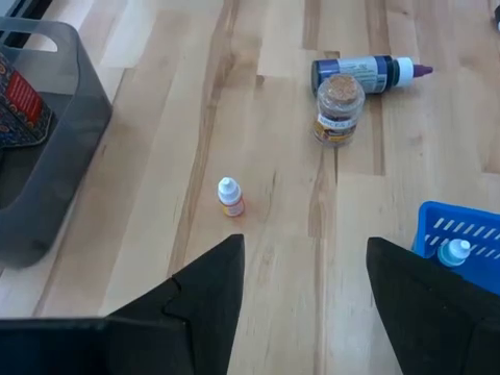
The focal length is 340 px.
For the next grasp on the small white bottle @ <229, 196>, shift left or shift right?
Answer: Left
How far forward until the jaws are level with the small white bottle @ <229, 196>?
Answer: 14.3 centimetres
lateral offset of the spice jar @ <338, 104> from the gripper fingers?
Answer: 4.0 centimetres to the right
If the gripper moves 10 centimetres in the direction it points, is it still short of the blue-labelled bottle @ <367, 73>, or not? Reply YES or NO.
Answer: YES
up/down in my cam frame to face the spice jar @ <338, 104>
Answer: Up
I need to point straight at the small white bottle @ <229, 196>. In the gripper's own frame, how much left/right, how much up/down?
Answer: 4.6 centimetres to the left, then 3.6 centimetres down
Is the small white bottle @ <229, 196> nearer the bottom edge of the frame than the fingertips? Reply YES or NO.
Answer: NO
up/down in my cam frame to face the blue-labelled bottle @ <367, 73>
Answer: Up
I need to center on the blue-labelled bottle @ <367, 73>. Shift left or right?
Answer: Right
